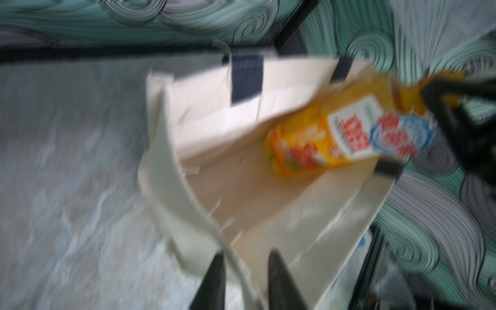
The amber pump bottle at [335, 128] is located 19.2 cm from the end effector's fingertips.
